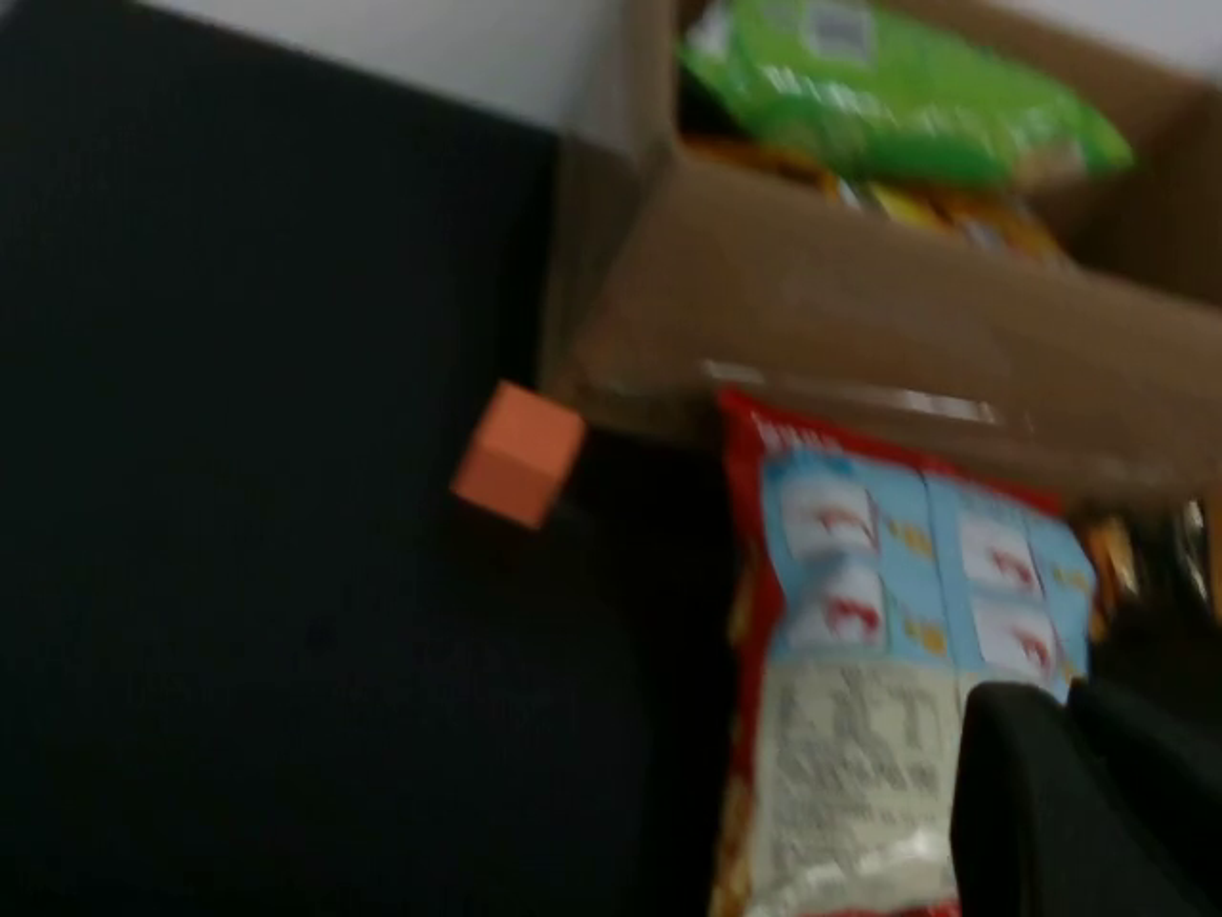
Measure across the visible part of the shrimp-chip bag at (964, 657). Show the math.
True size: about 13.0 cm
Endpoints: (734, 652), (1089, 660)
Size in pixels = sqrt((1089 - 734)^2 + (660 - 652)^2) = 355 px
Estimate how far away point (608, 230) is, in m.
0.44
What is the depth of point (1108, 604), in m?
0.56
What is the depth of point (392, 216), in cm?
55.3
